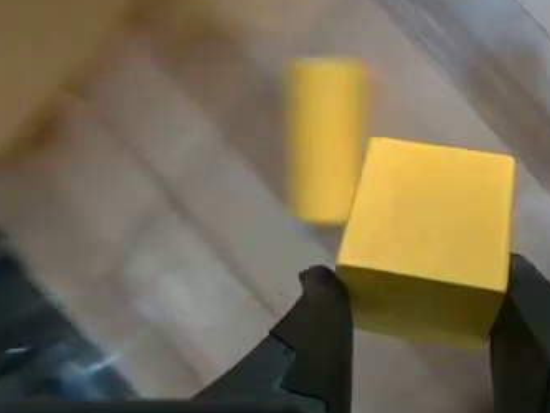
From this vantage point, how far off is the yellow cylinder block at x=326, y=136, in mm? Use a full sentence.

Seen from the camera, the yellow cylinder block at x=326, y=136 lies at a depth of 212 mm.

Can you tell how far the point at x=418, y=263 is from the camera, in mm? Use a full sentence.

The distance between the lens and the point at x=418, y=263 is 90 mm.

What is the direct line distance between the point at x=425, y=195 and the yellow cylinder block at x=326, y=136, in mm? Use a full sentence.

The straight-line distance between the point at x=425, y=195 and the yellow cylinder block at x=326, y=136 is 118 mm.

How far is the point at x=507, y=372 from the point at x=94, y=273, in mm? Use a full sentence.

Measured in 3D, the distance from the point at x=507, y=372 to the point at x=94, y=273 is 265 mm.

Which has the larger depth value, the point at x=390, y=384 or the point at x=425, y=195? Use a full sentence.

Comparing the point at x=390, y=384 with the point at x=425, y=195, the object at greater depth is the point at x=390, y=384.

Tell me how far it is between the point at x=507, y=187 and the point at x=390, y=384. Answer in mm. Use a full sentence.

The segment joining the point at x=507, y=187 and the point at x=390, y=384 has a length of 181 mm.

how far is the point at x=58, y=177 from the point at x=418, y=263 in real life
Answer in mm. Use a full sentence.

As the crow flies, the point at x=418, y=263 to the point at x=58, y=177 is 246 mm.

Of the two, the point at x=507, y=372 and the point at x=507, y=187, which is closest to the camera? Use a full sentence.

The point at x=507, y=372 and the point at x=507, y=187 differ in depth, and the closer of them is the point at x=507, y=372.

